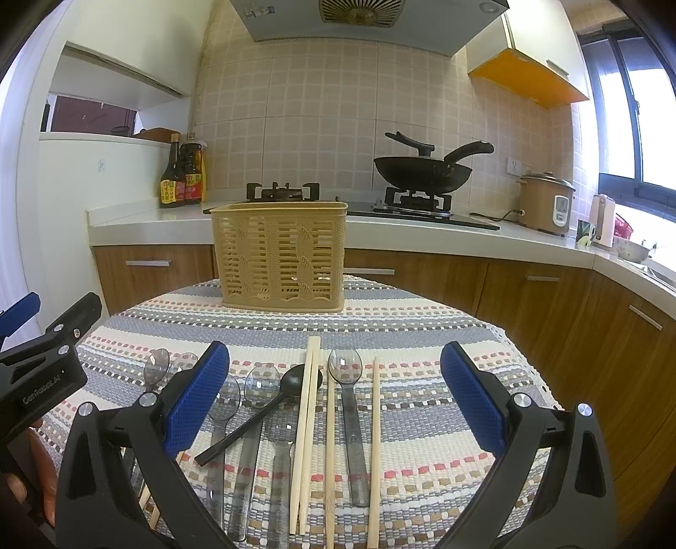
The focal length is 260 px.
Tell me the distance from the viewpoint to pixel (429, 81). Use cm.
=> It's roughly 84.2 centimeters from the lens.
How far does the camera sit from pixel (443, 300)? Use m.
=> About 0.538 meters.
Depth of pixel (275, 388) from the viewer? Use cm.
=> It's about 22.3 centimeters away.
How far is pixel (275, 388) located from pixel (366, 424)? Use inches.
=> It's about 3.6 inches.
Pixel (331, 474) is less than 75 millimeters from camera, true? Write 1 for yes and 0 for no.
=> 0
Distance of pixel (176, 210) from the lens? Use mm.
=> 656 millimeters from the camera.
